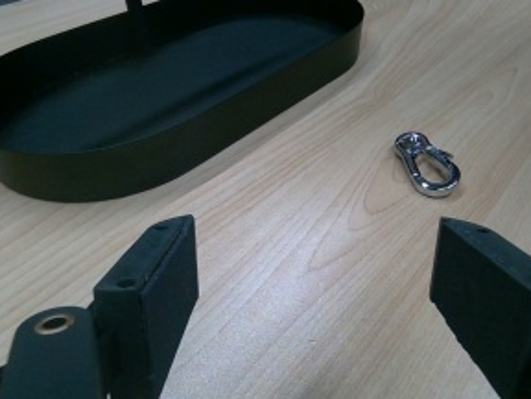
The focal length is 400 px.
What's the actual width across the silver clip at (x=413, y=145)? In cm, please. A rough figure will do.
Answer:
Around 2 cm
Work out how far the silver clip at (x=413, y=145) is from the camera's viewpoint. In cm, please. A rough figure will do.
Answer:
Around 22 cm
